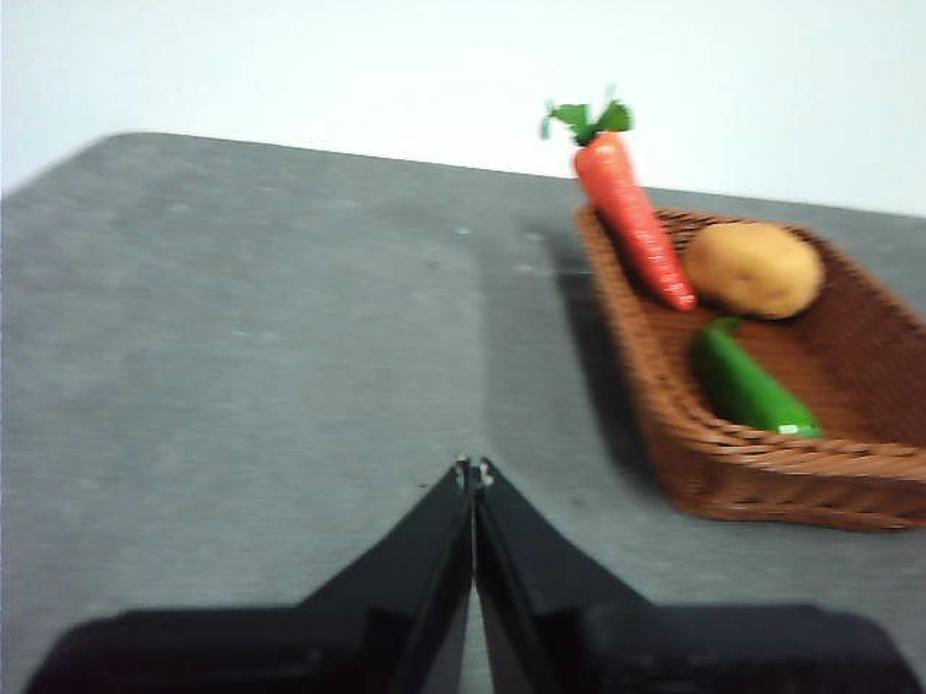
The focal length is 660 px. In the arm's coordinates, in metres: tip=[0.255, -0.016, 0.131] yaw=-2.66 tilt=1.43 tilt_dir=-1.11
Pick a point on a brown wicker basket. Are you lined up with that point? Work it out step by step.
Brown wicker basket: at (812, 477)
Spot straight below the gripper: below the picture
Gap right in the picture ≈ 0.142 m
Gap up in the picture ≈ 0.099 m
Picture right, in the arm's axes = (cos(yaw), sin(yaw)) = (cos(-2.66), sin(-2.66)) = (-0.886, -0.463)
Picture up, in the arm's axes = (-sin(yaw), cos(yaw)) = (0.463, -0.886)
Move = gap right * picture right + gap up * picture up = 0.142 * (-0.886, -0.463) + 0.099 * (0.463, -0.886) = (-0.080, -0.153) m
Goal = tip + move = (0.255, -0.016) + (-0.080, -0.153) = (0.175, -0.169) m
Distance to move = sqrt((-0.080)^2 + (-0.153)^2) = 0.173 m
Lined up (within 0.02 m)? 0.173 >= 0.02, so no
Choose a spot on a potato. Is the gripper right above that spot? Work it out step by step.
Potato: at (754, 269)
Spot straight below the gripper: below the picture
Gap right in the picture ≈ 0.196 m
Gap up in the picture ≈ 0.310 m
Picture right, in the arm's axes = (cos(yaw), sin(yaw)) = (cos(-2.66), sin(-2.66)) = (-0.886, -0.463)
Picture up, in the arm's axes = (-sin(yaw), cos(yaw)) = (0.463, -0.886)
Move = gap right * picture right + gap up * picture up = 0.196 * (-0.886, -0.463) + 0.310 * (0.463, -0.886) = (-0.030, -0.365) m
Goal = tip + move = (0.255, -0.016) + (-0.030, -0.365) = (0.225, -0.381) m
Distance to move = sqrt((-0.030)^2 + (-0.365)^2) = 0.366 m
Lined up (within 0.02 m)? 0.366 >= 0.02, so no
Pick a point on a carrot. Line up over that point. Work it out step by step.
Carrot: at (634, 216)
Spot straight below the gripper: below the picture
Gap right in the picture ≈ 0.117 m
Gap up in the picture ≈ 0.343 m
Picture right, in the arm's axes = (cos(yaw), sin(yaw)) = (cos(-2.66), sin(-2.66)) = (-0.886, -0.463)
Picture up, in the arm's axes = (-sin(yaw), cos(yaw)) = (0.463, -0.886)
Move = gap right * picture right + gap up * picture up = 0.117 * (-0.886, -0.463) + 0.343 * (0.463, -0.886) = (0.055, -0.358) m
Goal = tip + move = (0.255, -0.016) + (0.055, -0.358) = (0.310, -0.374) m
Distance to move = sqrt(0.055^2 + (-0.358)^2) = 0.362 m
Lined up to begin with (within 0.02 m)? 0.362 >= 0.02, so no
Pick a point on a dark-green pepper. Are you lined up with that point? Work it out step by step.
Dark-green pepper: at (751, 388)
Spot straight below the gripper: below the picture
Gap right in the picture ≈ 0.153 m
Gap up in the picture ≈ 0.182 m
Picture right, in the arm's axes = (cos(yaw), sin(yaw)) = (cos(-2.66), sin(-2.66)) = (-0.886, -0.463)
Picture up, in the arm's axes = (-sin(yaw), cos(yaw)) = (0.463, -0.886)
Move = gap right * picture right + gap up * picture up = 0.153 * (-0.886, -0.463) + 0.182 * (0.463, -0.886) = (-0.051, -0.232) m
Goal = tip + move = (0.255, -0.016) + (-0.051, -0.232) = (0.204, -0.248) m
Distance to move = sqrt((-0.051)^2 + (-0.232)^2) = 0.238 m
Lined up (within 0.02 m)? 0.238 >= 0.02, so no
